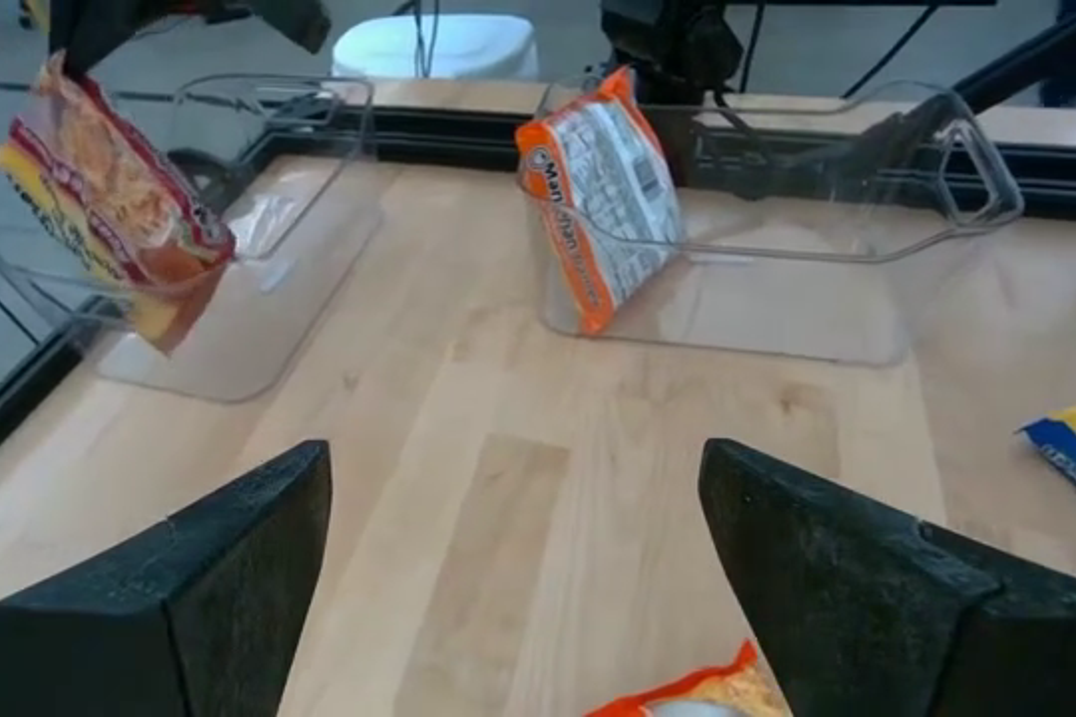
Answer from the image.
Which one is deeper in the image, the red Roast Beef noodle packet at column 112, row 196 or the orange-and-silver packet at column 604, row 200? It's the orange-and-silver packet.
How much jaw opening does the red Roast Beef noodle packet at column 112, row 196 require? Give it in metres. Somewhere near 0.067 metres.
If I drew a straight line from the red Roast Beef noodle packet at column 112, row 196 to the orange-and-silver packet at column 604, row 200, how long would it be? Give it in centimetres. About 27.6 centimetres.
